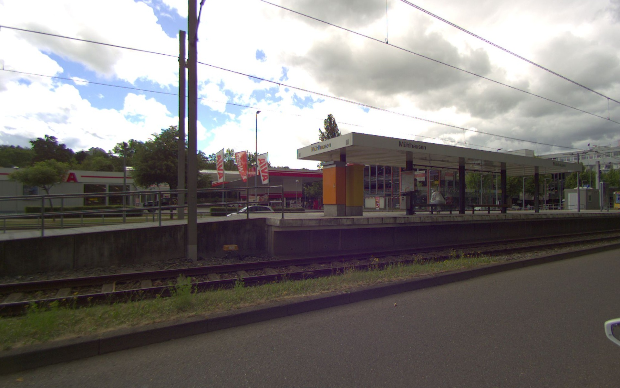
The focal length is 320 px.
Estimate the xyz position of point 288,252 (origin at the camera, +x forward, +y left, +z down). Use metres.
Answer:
(9.59, 0.71, 1.61)

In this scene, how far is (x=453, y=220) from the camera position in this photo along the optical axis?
12492 millimetres

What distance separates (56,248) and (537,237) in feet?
56.2

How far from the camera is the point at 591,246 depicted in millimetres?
9610

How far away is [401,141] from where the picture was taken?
38.0 ft

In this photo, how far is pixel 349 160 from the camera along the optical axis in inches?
605

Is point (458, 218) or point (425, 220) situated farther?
point (458, 218)

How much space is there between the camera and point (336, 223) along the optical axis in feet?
32.1

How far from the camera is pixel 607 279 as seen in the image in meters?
6.01

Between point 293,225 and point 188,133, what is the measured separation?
3.64 meters

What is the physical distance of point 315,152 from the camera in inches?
500

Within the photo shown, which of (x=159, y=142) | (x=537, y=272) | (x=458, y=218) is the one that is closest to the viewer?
(x=537, y=272)

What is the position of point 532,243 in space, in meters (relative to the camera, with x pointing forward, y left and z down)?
(11.22, -7.76, 1.59)

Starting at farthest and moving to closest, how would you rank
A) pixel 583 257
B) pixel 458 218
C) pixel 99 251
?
pixel 458 218, pixel 583 257, pixel 99 251

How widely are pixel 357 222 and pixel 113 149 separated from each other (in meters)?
75.9

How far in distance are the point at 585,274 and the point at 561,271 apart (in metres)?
0.39

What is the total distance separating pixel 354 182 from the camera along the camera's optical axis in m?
12.4

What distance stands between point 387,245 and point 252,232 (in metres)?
4.82

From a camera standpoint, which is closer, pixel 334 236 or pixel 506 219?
pixel 334 236

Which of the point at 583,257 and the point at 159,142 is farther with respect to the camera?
the point at 159,142

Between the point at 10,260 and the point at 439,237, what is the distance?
1322 centimetres

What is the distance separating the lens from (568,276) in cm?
623

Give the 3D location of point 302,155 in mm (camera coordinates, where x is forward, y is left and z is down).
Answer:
(13583, 406, -1667)
